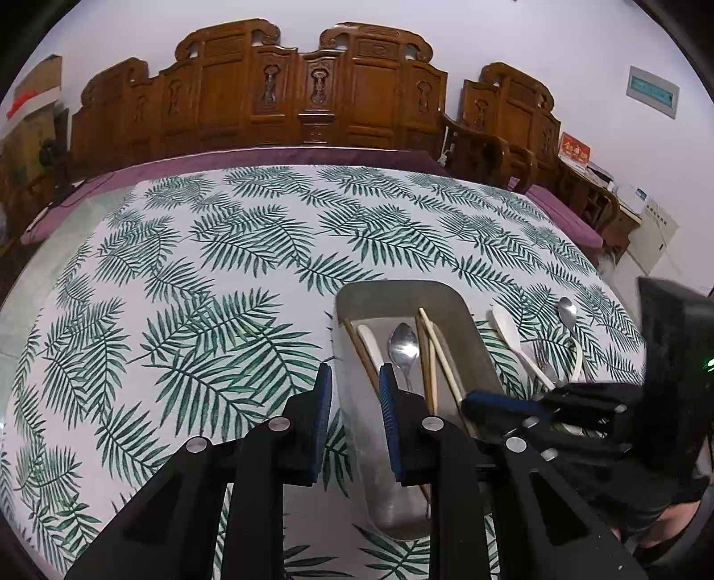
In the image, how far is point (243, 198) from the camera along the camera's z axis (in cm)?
44.7

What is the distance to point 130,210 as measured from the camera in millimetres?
405

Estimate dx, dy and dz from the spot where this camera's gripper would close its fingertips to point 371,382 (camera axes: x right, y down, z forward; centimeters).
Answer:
(1.3, 3.5, 10.7)

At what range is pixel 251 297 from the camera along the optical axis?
291 millimetres

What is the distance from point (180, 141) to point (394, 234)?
4.055 feet

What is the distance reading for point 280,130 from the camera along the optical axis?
3.326ft

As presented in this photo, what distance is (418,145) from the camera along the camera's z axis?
3.696 ft

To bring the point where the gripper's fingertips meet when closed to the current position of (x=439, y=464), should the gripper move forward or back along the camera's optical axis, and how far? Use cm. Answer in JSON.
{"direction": "back", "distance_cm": 6.6}

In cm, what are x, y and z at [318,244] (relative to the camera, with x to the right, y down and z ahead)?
(-5.3, -8.2, 36.9)

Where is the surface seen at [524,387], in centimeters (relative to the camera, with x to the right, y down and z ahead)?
(18.2, 9.1, 24.9)

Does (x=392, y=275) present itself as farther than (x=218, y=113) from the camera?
No

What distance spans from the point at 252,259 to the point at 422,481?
1.069 feet

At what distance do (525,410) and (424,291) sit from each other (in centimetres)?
15.8

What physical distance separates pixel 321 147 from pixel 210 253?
0.922 m

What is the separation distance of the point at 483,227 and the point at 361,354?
0.381 metres

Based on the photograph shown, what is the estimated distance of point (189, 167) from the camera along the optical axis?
0.830 metres

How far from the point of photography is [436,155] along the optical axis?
3.677 ft

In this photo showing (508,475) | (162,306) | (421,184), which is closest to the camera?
(508,475)

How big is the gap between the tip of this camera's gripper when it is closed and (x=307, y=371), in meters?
0.122

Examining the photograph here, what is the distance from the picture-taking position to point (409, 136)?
1.102 metres

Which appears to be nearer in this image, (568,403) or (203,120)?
(568,403)

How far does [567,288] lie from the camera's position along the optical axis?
0.389 metres

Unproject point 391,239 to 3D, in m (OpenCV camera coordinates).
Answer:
(0.052, -0.096, 0.399)

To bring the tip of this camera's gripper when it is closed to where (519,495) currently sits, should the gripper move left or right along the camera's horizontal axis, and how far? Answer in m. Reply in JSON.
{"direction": "right", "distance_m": 0.042}

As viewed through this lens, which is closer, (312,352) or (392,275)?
(312,352)

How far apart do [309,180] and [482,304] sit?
1.357 feet

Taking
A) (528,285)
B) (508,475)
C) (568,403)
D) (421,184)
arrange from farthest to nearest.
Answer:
1. (421,184)
2. (528,285)
3. (568,403)
4. (508,475)
